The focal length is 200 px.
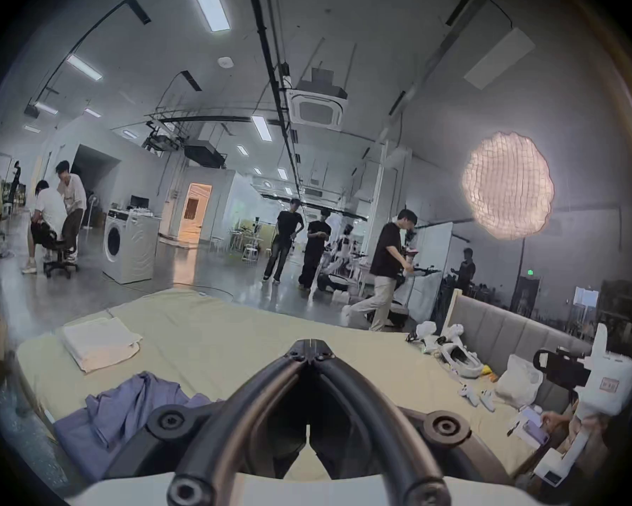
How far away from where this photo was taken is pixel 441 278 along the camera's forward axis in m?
2.65

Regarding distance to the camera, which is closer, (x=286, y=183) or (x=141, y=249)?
(x=141, y=249)

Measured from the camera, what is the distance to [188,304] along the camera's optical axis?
92.4 cm

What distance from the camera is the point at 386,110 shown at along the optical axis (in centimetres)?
455.7

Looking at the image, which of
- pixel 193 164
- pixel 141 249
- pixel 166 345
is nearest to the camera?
pixel 166 345

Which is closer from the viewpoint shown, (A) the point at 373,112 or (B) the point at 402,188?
(A) the point at 373,112

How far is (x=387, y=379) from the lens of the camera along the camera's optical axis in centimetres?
67.6

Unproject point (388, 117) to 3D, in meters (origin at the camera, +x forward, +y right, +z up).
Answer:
(4.820, 2.150, 4.044)

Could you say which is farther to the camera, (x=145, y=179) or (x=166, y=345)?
(x=145, y=179)

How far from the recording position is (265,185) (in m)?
7.96

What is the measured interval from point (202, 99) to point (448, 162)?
9.08 m

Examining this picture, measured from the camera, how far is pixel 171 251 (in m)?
4.29

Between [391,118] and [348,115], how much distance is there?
1979 millimetres

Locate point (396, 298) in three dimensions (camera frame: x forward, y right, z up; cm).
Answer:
(422.3, 182.9, -101.5)

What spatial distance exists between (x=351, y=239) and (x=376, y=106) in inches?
156.40

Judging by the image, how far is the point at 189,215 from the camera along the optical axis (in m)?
6.60

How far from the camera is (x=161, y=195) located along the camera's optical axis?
580.2cm

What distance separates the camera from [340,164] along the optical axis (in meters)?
8.29

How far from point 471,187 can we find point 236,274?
13.556 feet

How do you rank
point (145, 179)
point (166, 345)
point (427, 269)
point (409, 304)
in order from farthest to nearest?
point (145, 179)
point (409, 304)
point (427, 269)
point (166, 345)

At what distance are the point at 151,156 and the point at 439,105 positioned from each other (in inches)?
370.26

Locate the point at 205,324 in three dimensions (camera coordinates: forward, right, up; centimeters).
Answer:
(78.5, -50.3, -32.4)

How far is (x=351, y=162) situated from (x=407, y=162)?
2588 millimetres
